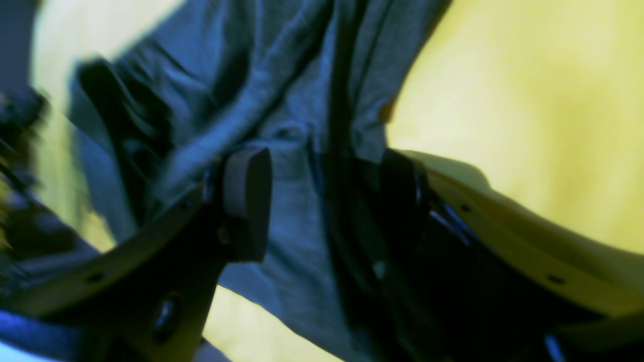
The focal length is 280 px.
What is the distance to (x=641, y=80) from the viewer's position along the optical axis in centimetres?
7.0
